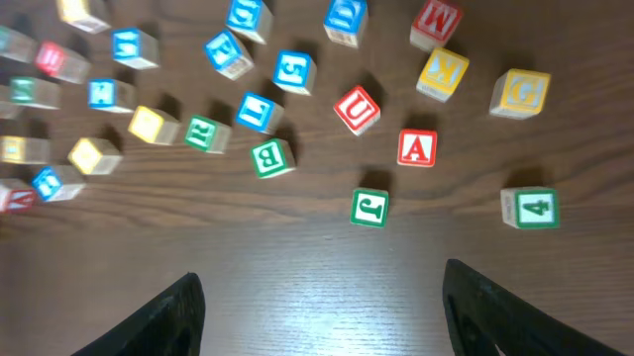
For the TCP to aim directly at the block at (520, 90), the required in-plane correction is 16.1 centimetres to the right and 2.9 centimetres up.
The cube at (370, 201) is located 19.0 centimetres from the end effector's fingertips.
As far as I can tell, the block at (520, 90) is 25.1 centimetres from the camera.
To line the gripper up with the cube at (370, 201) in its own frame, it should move 4.8 centimetres to the right and 6.4 centimetres down.
